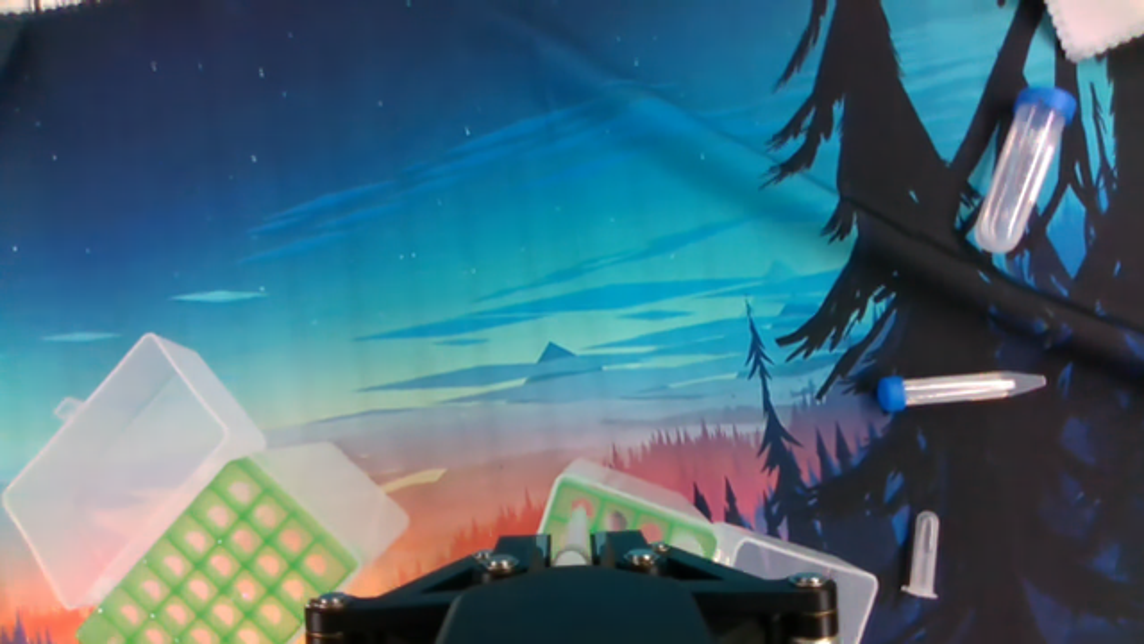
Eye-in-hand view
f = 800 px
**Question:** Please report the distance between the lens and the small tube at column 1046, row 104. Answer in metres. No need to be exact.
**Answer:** 0.51 m

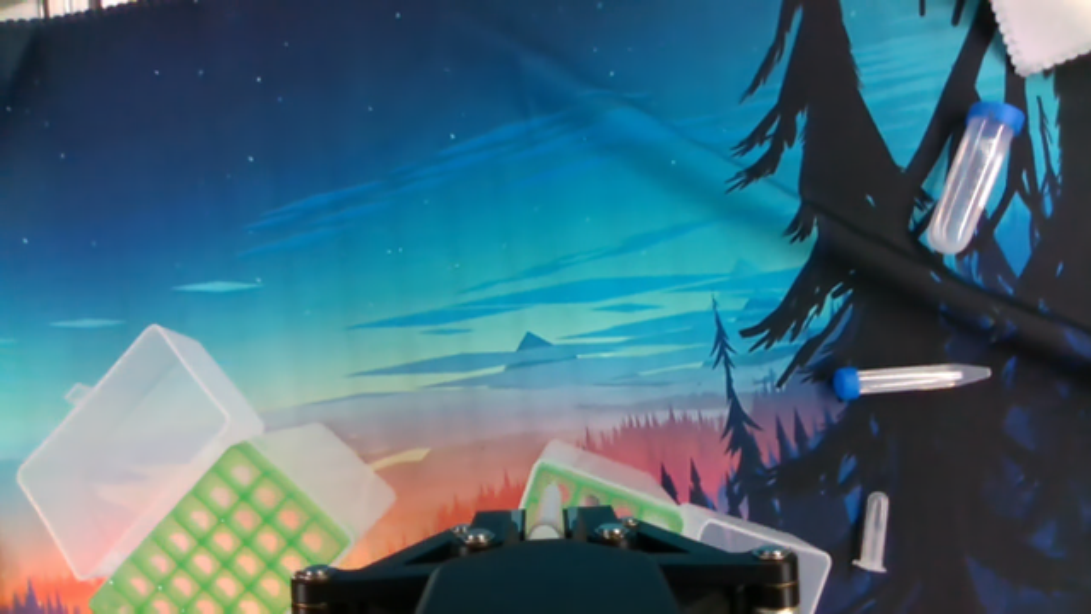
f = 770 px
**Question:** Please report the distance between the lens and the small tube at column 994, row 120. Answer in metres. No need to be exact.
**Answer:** 0.52 m

